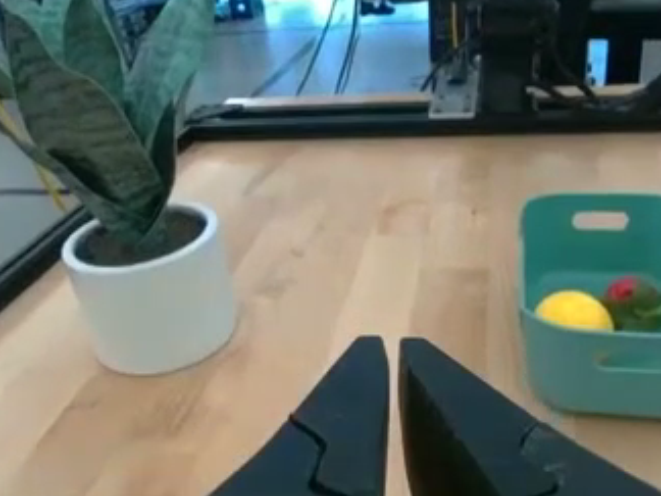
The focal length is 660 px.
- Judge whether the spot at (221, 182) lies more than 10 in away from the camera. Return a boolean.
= true
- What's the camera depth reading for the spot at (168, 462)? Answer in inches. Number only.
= 13.1
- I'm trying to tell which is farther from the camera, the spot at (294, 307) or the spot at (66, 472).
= spot at (294, 307)
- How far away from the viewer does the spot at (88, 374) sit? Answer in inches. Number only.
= 15.9
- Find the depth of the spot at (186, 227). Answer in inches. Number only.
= 16.6
